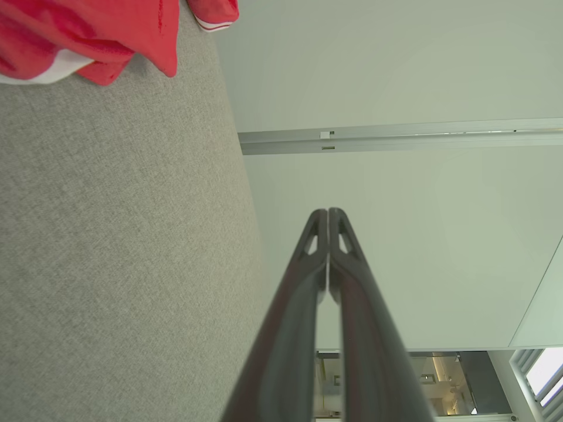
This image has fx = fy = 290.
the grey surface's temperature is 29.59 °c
quick q: the spot at pixel [75, 363] under 42 centimeters from the cam? Return a boolean.
Answer: true
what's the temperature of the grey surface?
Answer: 29.59 °c
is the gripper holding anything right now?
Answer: no, it doesn't seem to be
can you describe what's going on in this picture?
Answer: a gripper's dark, blurry fingers point into the view over a speckled grey surface, with some bright fabric lying at the top left. on the right are large pale panels with a metallic strip between them, and a bit of the room shows at the bottom right.
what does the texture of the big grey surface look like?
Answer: finely speckled, like felt or carpet
Taking depth into account, what's the distance between the spot at pixel [478, 305] and the garment at pixel [90, 35]?
Answer: 124.4 centimeters
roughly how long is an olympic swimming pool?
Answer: 50 metres
More than 40 centimeters between the camera and the spot at pixel [88, 234]? Return a boolean.
Answer: false
Which is the closer of the two, the garment at pixel [90, 35] or the spot at pixel [502, 72]?
Answer: the garment at pixel [90, 35]
